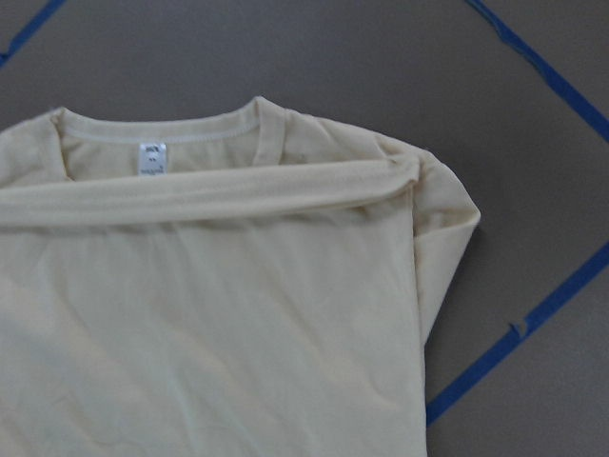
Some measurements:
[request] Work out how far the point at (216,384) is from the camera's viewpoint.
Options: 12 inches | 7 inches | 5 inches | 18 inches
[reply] 12 inches
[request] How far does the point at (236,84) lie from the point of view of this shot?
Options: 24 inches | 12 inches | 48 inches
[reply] 12 inches
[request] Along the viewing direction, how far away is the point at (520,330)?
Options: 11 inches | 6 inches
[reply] 11 inches
